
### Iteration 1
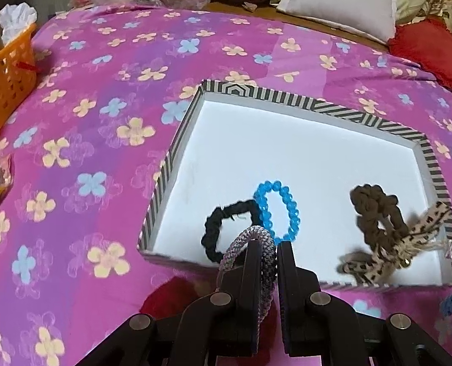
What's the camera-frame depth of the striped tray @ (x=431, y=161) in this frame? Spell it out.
Twenty-seven centimetres.
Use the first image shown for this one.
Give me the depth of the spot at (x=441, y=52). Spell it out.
Fifty centimetres.
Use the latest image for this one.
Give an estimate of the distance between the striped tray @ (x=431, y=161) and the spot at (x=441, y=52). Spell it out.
Fifty-five centimetres.

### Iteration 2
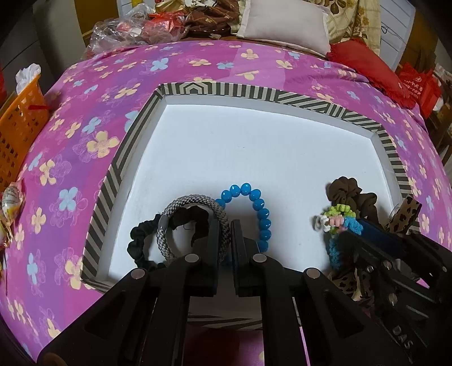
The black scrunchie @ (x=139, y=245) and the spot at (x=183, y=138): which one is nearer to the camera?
The black scrunchie @ (x=139, y=245).
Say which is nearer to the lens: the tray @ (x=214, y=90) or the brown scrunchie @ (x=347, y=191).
The brown scrunchie.
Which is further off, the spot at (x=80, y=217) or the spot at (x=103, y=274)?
The spot at (x=80, y=217).
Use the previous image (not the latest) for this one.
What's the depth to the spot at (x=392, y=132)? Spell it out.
Thirty-one centimetres.
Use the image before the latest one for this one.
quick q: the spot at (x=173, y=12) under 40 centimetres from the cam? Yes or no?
No.
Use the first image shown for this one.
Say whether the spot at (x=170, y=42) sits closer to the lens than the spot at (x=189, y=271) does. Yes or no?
No.
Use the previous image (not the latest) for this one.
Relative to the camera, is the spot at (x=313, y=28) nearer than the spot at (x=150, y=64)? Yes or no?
No.
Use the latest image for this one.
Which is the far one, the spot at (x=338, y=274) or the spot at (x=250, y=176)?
The spot at (x=250, y=176).
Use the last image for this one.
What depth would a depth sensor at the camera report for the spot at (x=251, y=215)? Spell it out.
Fourteen centimetres.
